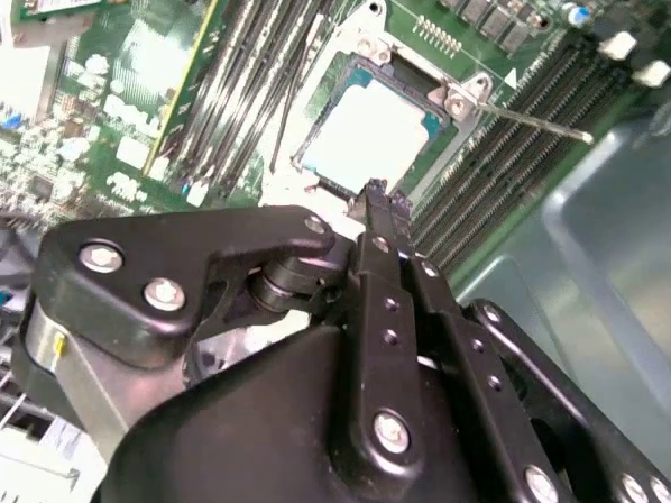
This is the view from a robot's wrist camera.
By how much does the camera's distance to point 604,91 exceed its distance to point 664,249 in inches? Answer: 1.4 inches
